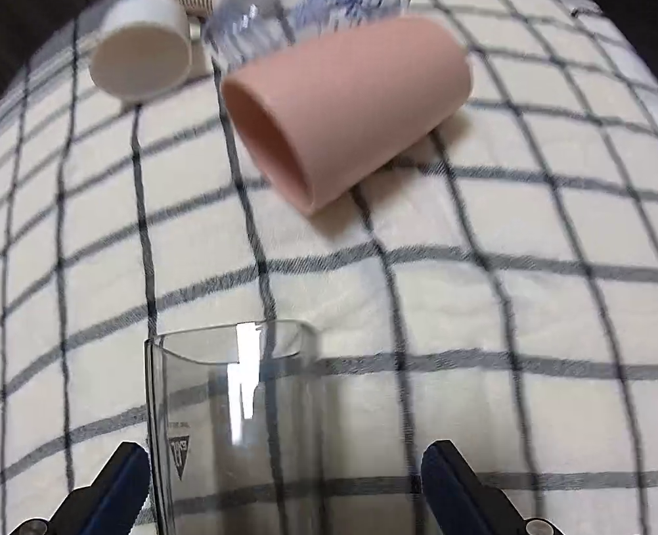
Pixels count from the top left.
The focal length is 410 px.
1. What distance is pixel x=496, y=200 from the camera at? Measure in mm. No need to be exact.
Roughly 194 mm from the viewpoint.
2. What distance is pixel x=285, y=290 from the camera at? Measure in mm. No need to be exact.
Roughly 187 mm from the viewpoint.
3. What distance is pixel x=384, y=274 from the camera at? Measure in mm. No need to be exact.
Roughly 185 mm from the viewpoint.
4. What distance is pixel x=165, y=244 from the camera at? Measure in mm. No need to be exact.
Roughly 206 mm from the viewpoint.
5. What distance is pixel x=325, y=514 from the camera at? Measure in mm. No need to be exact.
Roughly 148 mm from the viewpoint.
